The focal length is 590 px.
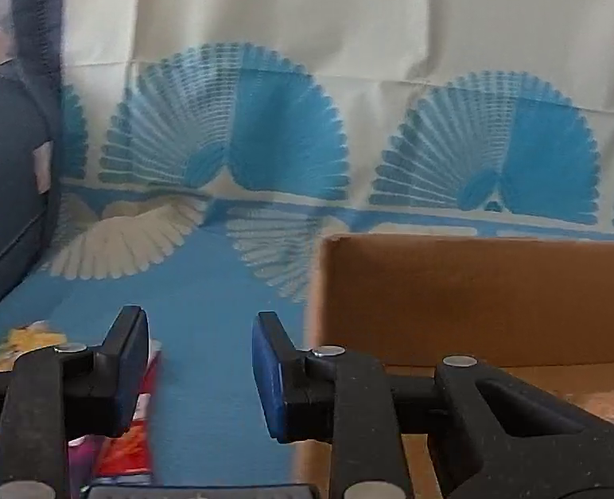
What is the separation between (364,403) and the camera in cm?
8.5

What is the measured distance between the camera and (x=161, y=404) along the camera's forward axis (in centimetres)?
40.4

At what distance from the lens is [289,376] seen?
0.336 feet

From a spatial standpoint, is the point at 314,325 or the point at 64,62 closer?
the point at 314,325

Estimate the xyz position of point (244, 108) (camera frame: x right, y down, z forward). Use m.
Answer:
(-0.063, -0.145, 0.599)

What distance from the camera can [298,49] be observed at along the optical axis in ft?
1.958

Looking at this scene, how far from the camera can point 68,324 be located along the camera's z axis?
47.3 centimetres

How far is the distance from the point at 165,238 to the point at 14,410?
520 mm

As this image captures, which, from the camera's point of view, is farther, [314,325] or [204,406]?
[204,406]

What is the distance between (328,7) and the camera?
0.584 meters

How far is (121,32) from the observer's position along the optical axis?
0.576 m

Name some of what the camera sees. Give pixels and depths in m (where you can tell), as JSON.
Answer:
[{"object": "box", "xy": [485, 287], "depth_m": 0.384}, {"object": "packets", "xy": [127, 446]}]

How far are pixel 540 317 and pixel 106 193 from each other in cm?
45.6

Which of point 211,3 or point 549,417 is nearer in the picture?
point 549,417

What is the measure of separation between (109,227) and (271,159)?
182 millimetres

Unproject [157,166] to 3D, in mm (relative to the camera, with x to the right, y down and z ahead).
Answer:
(-155, -86, 599)

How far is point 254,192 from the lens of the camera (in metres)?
0.616

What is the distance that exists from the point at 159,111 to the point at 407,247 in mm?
335
